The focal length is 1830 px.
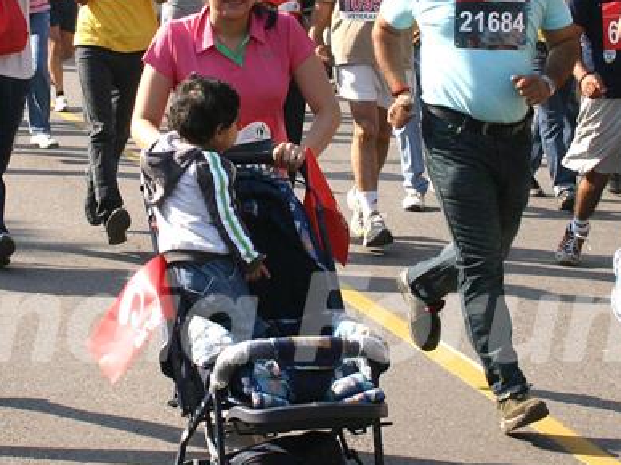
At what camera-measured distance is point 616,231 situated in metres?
11.7

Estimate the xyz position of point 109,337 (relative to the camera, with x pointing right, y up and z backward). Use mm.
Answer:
(-624, -327, -5722)

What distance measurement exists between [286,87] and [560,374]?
2.04 metres

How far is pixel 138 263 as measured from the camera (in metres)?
10.2

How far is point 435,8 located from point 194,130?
169 cm

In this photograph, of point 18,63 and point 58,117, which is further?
point 58,117

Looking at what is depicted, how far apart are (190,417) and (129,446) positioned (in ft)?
3.67

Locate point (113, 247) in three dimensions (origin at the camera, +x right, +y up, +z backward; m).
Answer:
(-1.15, -0.09, -10.74)

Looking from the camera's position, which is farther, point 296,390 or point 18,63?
point 18,63

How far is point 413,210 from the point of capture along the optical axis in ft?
40.3

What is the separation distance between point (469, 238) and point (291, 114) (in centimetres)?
332

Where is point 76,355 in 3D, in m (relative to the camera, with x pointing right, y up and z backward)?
(-1.03, -0.54, -8.10)

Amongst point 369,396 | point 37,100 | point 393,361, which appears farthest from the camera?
point 37,100

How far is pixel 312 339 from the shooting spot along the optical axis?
5.26m

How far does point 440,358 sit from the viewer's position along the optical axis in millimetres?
8095

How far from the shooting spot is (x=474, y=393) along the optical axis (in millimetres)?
7466

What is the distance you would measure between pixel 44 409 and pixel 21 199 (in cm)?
563

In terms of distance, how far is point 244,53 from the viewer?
6.51m

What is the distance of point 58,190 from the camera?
517 inches

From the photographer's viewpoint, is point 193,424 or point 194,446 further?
point 194,446

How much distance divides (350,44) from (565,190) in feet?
7.53

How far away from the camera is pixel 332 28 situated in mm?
11385

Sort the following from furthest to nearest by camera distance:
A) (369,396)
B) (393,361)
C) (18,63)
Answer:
(18,63), (393,361), (369,396)
